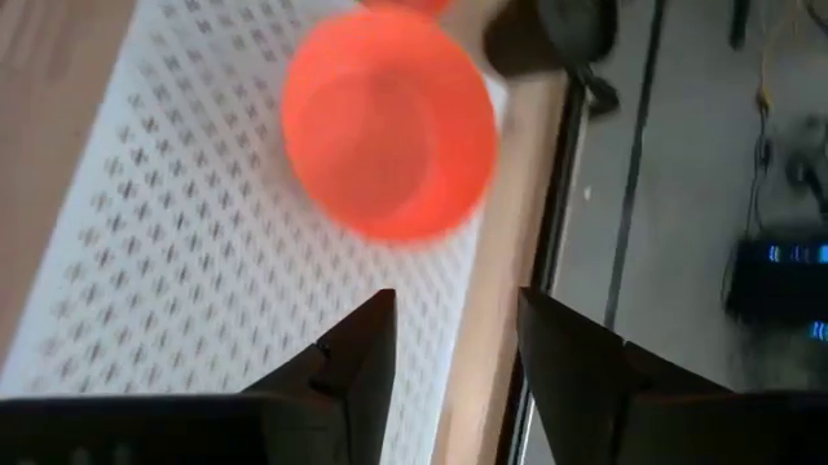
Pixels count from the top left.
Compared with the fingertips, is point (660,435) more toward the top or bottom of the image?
bottom
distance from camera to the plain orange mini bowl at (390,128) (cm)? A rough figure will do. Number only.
25
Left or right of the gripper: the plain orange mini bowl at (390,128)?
left
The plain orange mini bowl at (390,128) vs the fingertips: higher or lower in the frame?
higher
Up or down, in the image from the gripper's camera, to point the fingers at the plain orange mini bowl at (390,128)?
up
